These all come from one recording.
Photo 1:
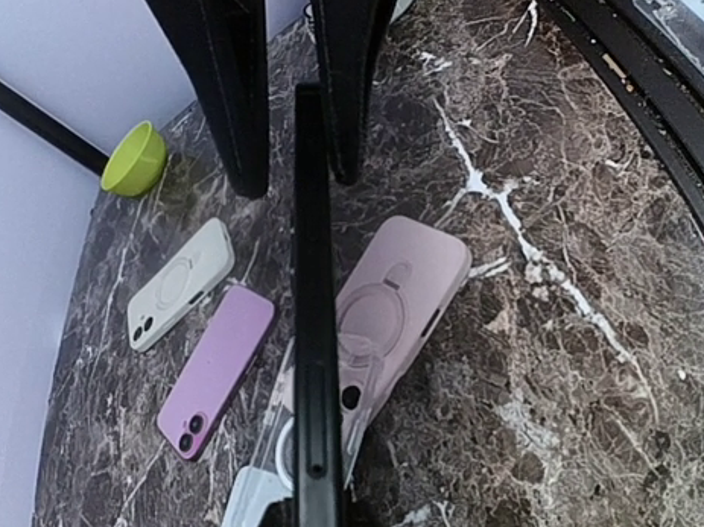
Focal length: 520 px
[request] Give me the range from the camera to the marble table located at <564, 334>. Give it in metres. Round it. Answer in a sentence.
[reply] In this image, the depth of the marble table located at <564, 334> is roughly 0.26m.
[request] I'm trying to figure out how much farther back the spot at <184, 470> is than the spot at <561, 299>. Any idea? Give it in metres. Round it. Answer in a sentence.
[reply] From the viewpoint, the spot at <184, 470> is farther than the spot at <561, 299> by approximately 0.11m.
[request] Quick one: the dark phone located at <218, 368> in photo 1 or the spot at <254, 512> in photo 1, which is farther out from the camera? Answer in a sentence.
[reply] Between the spot at <254, 512> in photo 1 and the dark phone located at <218, 368> in photo 1, the greater distance from the camera belongs to the dark phone located at <218, 368> in photo 1.
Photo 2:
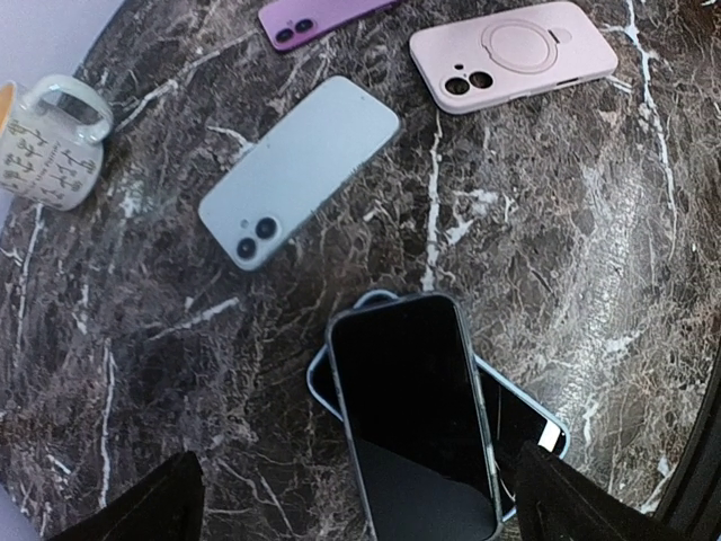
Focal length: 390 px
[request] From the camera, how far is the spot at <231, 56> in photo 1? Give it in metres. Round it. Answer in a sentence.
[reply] The estimated depth of the spot at <231, 56> in photo 1 from the camera is 0.11m.
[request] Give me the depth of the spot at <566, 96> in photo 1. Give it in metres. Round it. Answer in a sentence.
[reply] In camera coordinates, the spot at <566, 96> in photo 1 has a depth of 0.33m.
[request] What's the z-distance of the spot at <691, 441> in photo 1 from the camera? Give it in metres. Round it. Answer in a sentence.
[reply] Relative to the camera, the spot at <691, 441> in photo 1 sits at a depth of 0.20m.
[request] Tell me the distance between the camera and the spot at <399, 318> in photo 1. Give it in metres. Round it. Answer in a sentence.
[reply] Relative to the camera, the spot at <399, 318> in photo 1 sits at a depth of 0.32m.
